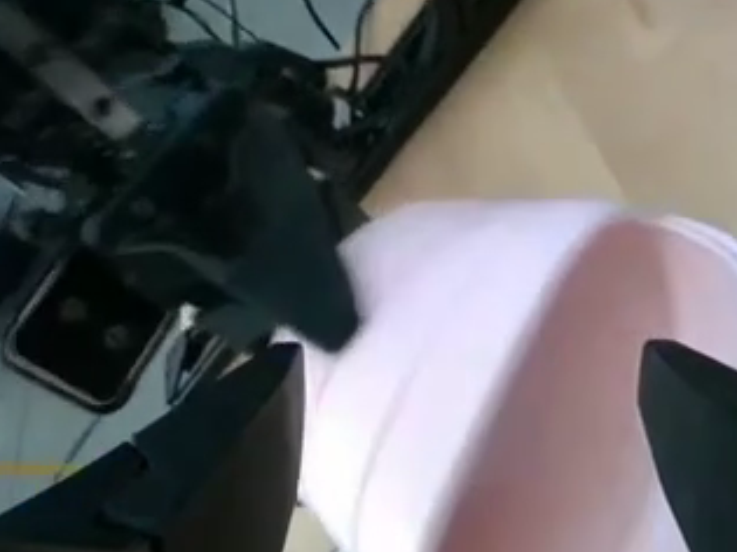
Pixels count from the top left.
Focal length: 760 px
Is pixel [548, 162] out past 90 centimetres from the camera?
Nope

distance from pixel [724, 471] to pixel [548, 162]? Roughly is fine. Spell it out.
Thirty-nine centimetres

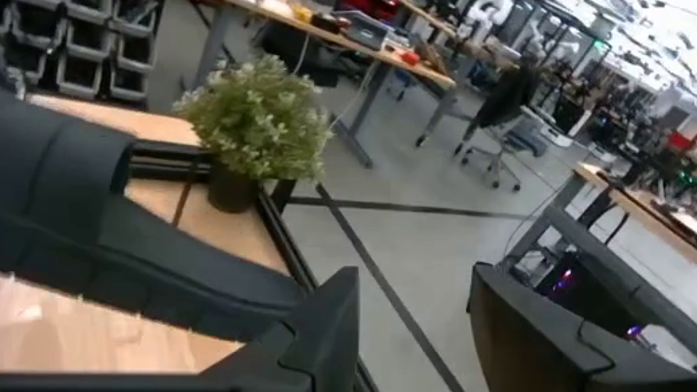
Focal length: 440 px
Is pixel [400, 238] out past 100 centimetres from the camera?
Yep

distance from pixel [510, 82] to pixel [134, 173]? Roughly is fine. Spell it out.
Three hundred sixty-eight centimetres

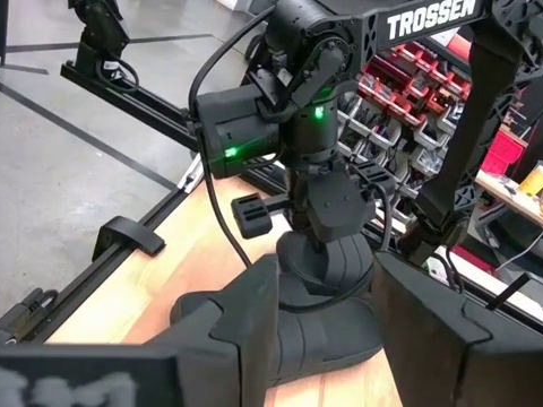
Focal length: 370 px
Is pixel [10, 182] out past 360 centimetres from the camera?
Nope

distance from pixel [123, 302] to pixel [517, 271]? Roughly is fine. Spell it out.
Two hundred ninety centimetres

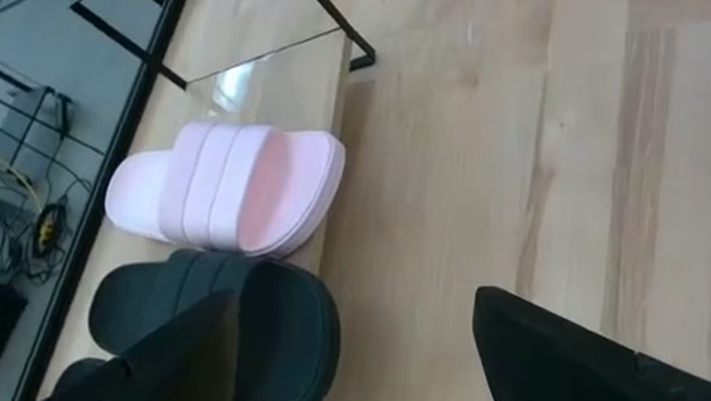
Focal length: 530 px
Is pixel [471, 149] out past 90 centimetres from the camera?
Nope

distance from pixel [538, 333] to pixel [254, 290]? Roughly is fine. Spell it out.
Twenty-six centimetres

